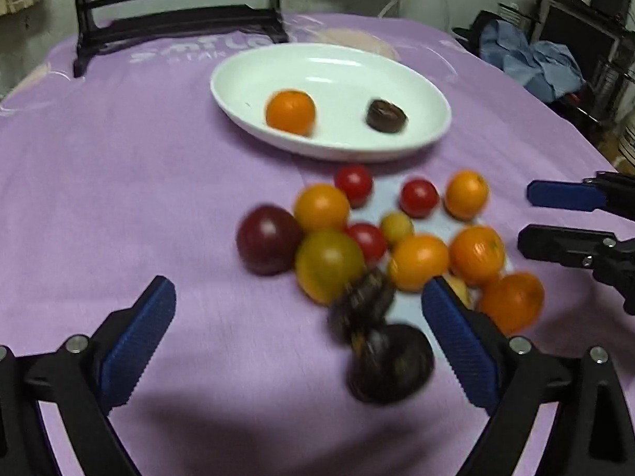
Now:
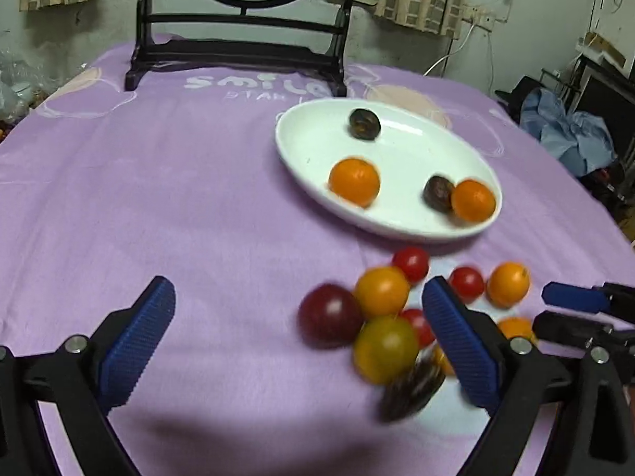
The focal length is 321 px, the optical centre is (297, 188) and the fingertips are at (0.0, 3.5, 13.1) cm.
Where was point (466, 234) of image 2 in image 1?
[412, 148]
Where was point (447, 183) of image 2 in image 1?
[390, 105]
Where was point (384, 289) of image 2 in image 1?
[321, 205]
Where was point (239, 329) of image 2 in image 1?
[184, 267]
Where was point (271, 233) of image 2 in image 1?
[212, 174]
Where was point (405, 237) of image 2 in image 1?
[344, 155]
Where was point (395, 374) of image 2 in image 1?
[337, 287]
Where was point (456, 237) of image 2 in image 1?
[401, 151]
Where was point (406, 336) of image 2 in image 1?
[348, 250]
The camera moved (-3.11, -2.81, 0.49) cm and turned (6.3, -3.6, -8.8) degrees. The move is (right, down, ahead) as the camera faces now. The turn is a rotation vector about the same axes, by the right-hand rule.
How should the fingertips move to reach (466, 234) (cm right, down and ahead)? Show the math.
Match in image 1: (412, 148)
Lens distortion: too large to triangulate
Depth ≈ 23.3 cm
Right of the camera ≈ 13.7 cm
Down from the camera ≈ 3.7 cm
From the fingertips = (right, down, depth) − fingertips = (13.7, 3.7, 23.3) − (0.0, 3.5, 13.1) = (13.7, 0.2, 10.2) cm
If I closed now, would that point be between the fingertips? no
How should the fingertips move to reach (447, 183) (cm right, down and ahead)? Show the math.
Match in image 1: (390, 105)
Lens distortion: too large to triangulate
Depth ≈ 29.5 cm
Right of the camera ≈ 15.0 cm
Down from the camera ≈ -0.6 cm
From the fingertips = (right, down, depth) − fingertips = (15.0, -0.6, 29.5) − (0.0, 3.5, 13.1) = (15.0, -4.1, 16.4) cm
If I closed now, would that point be between the fingertips? no
